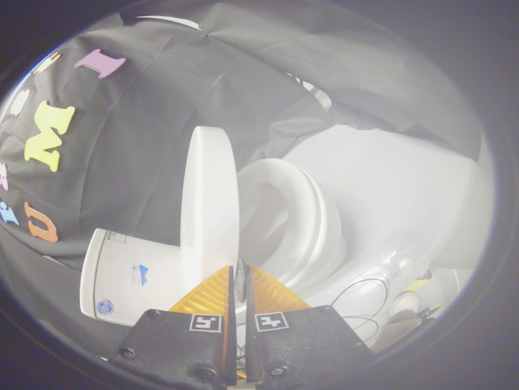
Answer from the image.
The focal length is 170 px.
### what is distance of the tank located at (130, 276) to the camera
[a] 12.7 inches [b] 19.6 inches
a

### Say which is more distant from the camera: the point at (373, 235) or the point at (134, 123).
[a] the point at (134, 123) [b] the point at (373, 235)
a

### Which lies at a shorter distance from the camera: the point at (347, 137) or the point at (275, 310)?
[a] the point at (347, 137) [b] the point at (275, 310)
b

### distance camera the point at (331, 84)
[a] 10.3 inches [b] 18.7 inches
b

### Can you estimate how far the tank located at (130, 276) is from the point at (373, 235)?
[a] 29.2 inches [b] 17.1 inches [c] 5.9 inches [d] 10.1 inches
a

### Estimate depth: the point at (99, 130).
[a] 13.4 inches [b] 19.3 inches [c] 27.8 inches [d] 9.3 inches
b

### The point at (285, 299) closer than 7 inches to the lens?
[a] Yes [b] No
a

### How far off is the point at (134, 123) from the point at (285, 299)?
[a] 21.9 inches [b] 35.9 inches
b

